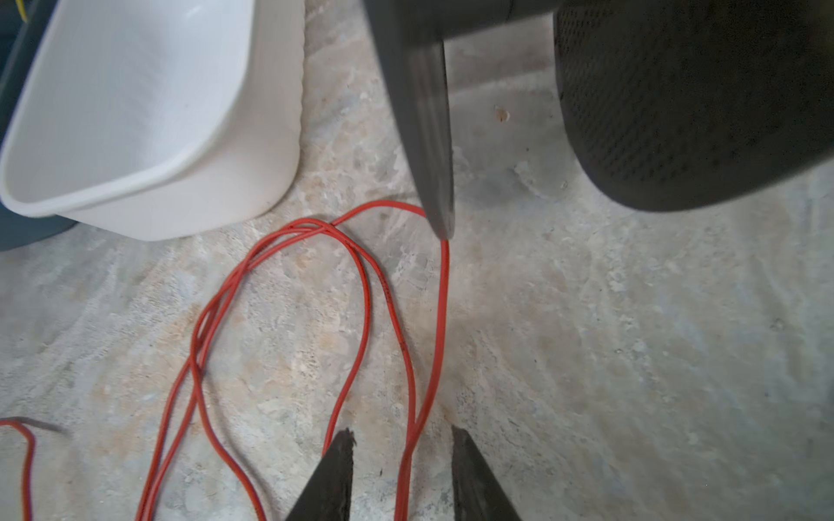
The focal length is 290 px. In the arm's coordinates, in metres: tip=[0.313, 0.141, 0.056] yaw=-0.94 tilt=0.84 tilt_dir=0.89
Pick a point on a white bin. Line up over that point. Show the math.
White bin: pixel (152, 143)
Where the gripper would land: (424, 430)
Error right in the picture ≈ -0.212 m
Error up in the picture ≈ 0.192 m
Picture right, in the arm's axes = (cos(yaw), sin(yaw)) = (cos(-0.94), sin(-0.94)) = (0.590, -0.808)
Picture up, in the arm's axes = (-sin(yaw), cos(yaw)) = (0.808, 0.590)
Move = error right × picture right + error up × picture up = -0.212 × (0.590, -0.808) + 0.192 × (0.808, 0.590) = (0.030, 0.285) m
New position = tip + move = (0.313, 0.141) + (0.030, 0.285) = (0.343, 0.426) m
Distance to move = √(0.030² + 0.285²) = 0.287 m
Lined up to begin with (within 0.02 m)? 0.287 ≥ 0.02, so no
